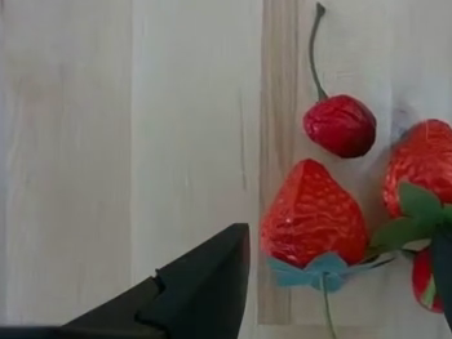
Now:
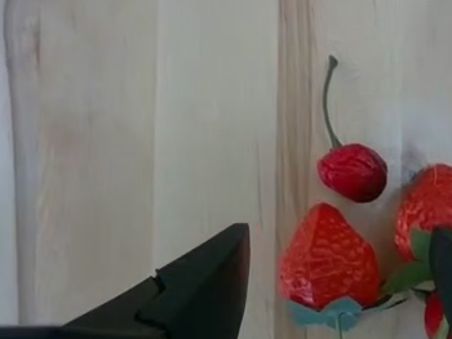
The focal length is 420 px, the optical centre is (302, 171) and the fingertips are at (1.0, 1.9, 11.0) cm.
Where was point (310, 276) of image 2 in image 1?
[293, 233]
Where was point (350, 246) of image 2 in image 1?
[336, 202]
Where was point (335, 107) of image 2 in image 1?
[322, 58]
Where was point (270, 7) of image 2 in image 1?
out of view
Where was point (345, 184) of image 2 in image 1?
[331, 138]
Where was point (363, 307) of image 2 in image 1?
[348, 264]
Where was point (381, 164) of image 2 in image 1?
[370, 117]
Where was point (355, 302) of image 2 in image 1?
[340, 258]
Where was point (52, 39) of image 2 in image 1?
out of view
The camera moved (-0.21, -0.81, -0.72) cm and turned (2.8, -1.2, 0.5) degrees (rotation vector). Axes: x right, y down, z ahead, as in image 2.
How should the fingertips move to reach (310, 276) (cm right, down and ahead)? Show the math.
Match in image 1: (293, 233)
Lens distortion: small
Without the rotation = (293, 233) rotated by (-2.8, 1.2, -0.5) degrees = (302, 254)
Parallax in y = 254 − 276 = -22 px
Pixels from centre = 254 − 171 = 83 px
Depth = (focal length × move down − pixels from centre × move ahead) / parallax = (420 × (-0.81) − 83 × (-0.72)) / (-22) = (-340.2 − (-59.76)) / (-22) = -280.44 / (-22) = 12.7 cm
Right of the camera = (x − centre x) × depth / focal length = (310 − 302) × 12.7 / 420 = 0.2 cm
Down from the camera = (y − centre y) × depth / focal length = (276 − 171) × 12.7 / 420 = 3.2 cm
Offset = (right, down, depth) − fingertips = (0.2, 3.2, 12.7) − (1.0, 1.9, 11.0) = (-0.8, 1.3, 1.7) cm
If I closed now, would that point be between the fingertips? no
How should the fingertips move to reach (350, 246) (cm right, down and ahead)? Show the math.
Match in image 1: (336, 202)
Lens distortion: small
Without the rotation = (336, 202) rotated by (-2.8, 1.2, -0.5) degrees = (345, 222)
Parallax in y = 222 − 246 = -24 px
Pixels from centre = 222 − 171 = 51 px
Depth = (focal length × move down − pixels from centre × move ahead) / parallax = (420 × (-0.81) − 51 × (-0.72)) / (-24) = (-340.2 − (-36.72)) / (-24) = -303.48 / (-24) = 12.6 cm
Right of the camera = (x − centre x) × depth / focal length = (350 − 302) × 12.6 / 420 = 1.4 cm
Down from the camera = (y − centre y) × depth / focal length = (246 − 171) × 12.6 / 420 = 2.2 cm
Offset = (right, down, depth) − fingertips = (1.4, 2.2, 12.6) − (1.0, 1.9, 11.0) = (0.4, 0.3, 1.6) cm
If I closed now, would that point be between the fingertips? maybe
